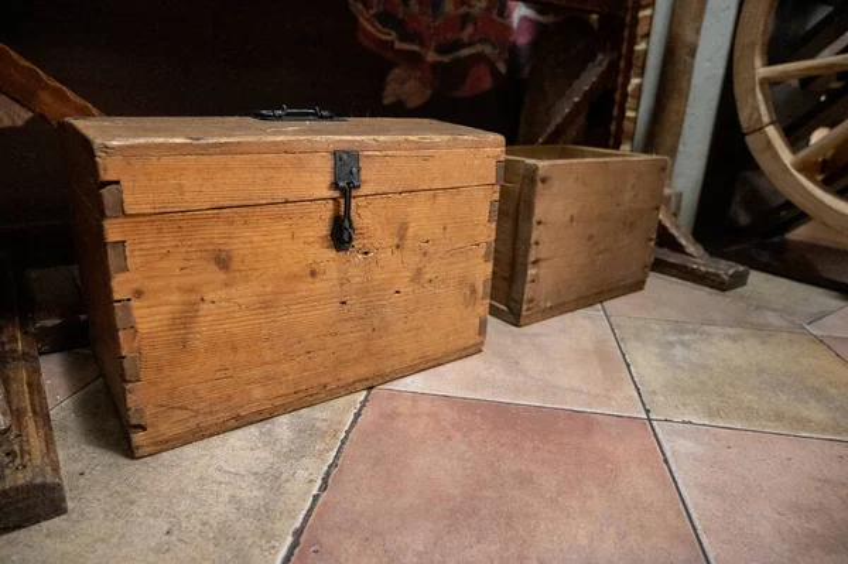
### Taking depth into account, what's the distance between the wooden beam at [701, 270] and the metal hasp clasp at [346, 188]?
Taking depth into account, the wooden beam at [701, 270] and the metal hasp clasp at [346, 188] are 0.912m apart.

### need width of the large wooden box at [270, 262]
In reality, the large wooden box at [270, 262] is 0.471m wide.

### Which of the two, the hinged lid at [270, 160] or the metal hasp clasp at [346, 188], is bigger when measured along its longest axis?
For the hinged lid at [270, 160] versus the metal hasp clasp at [346, 188], the larger object is the hinged lid.

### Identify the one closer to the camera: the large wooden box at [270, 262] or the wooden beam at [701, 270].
When the large wooden box at [270, 262] and the wooden beam at [701, 270] are compared by distance to the camera, the closer is the large wooden box.

